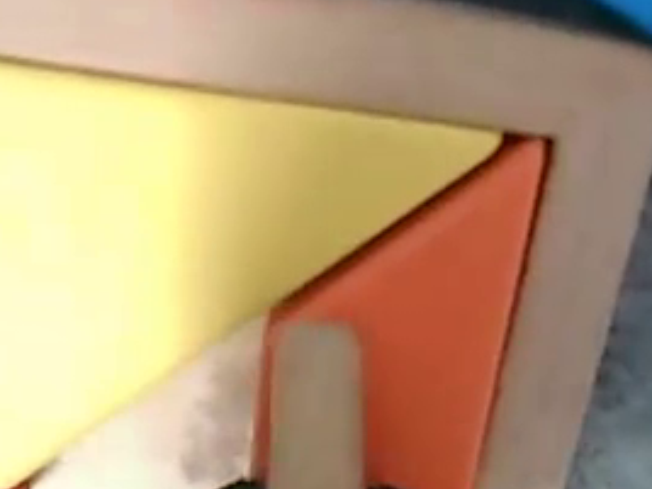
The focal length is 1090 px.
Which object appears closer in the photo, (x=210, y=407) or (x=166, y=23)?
(x=166, y=23)

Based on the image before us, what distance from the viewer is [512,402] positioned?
12.1cm

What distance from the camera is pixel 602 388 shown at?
129 millimetres

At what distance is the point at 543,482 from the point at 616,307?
0.02m

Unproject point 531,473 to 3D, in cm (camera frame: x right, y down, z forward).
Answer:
(2.4, 2.6, 12.4)

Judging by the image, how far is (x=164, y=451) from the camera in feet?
0.43

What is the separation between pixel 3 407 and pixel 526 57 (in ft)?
0.23

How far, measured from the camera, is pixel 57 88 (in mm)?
110

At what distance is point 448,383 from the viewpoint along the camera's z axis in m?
0.12

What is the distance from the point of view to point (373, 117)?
110 millimetres

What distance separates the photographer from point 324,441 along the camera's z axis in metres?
0.11

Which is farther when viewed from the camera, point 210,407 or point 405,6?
point 210,407

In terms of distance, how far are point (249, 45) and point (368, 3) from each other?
0.040 feet

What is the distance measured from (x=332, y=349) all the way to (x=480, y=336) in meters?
0.02

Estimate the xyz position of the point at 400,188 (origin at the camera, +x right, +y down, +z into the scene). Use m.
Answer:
(0.008, -0.006, 0.112)

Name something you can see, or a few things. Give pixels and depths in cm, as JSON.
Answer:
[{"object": "tray", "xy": [602, 249], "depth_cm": 11.5}, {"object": "orange triangle", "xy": [448, 329], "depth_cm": 11.7}, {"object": "yellow triangle", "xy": [15, 200], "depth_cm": 11.5}]

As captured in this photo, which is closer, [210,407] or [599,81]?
[599,81]

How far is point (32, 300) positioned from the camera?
11.9 cm
